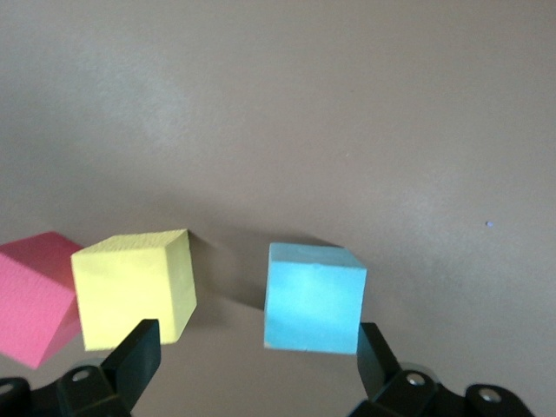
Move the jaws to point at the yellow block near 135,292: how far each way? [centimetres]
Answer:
8.1 cm left, 0.8 cm up
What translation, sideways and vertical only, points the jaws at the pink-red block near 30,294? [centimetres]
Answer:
14.8 cm left, 0.6 cm up
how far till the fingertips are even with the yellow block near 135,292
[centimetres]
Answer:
4.7 cm
